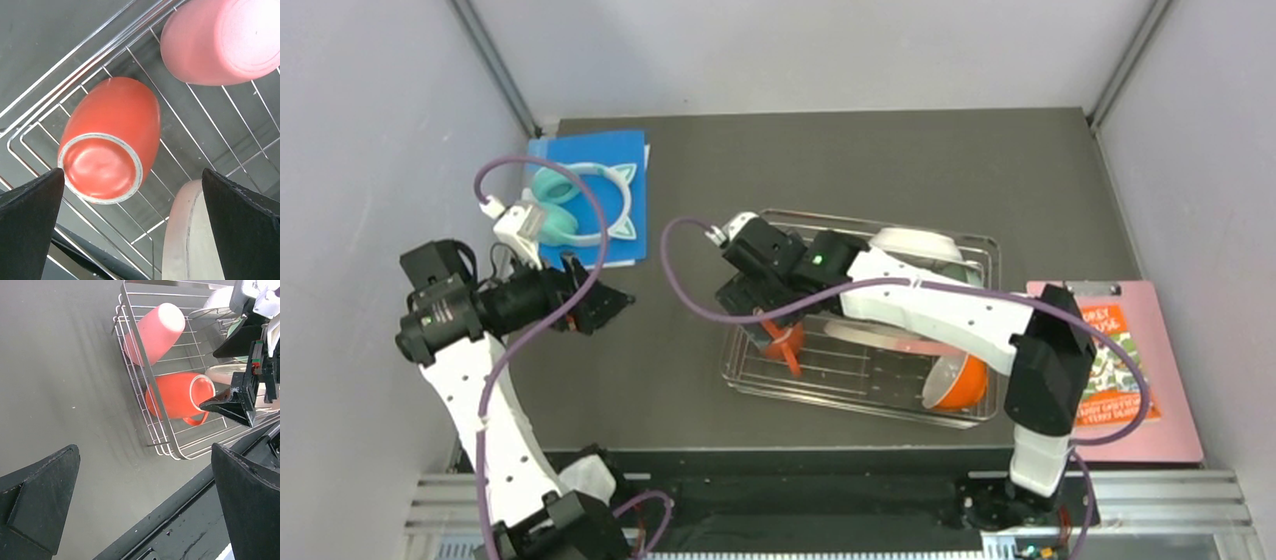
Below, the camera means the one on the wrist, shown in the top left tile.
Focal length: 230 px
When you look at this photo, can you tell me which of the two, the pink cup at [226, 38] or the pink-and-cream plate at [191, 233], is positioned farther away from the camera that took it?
The pink-and-cream plate

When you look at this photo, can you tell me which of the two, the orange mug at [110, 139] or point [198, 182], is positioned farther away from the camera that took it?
Point [198, 182]

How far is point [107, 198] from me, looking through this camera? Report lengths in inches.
6.2 in

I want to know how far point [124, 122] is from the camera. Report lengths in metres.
0.154 m

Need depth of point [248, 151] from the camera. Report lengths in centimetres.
30.9 cm

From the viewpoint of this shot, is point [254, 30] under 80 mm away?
No

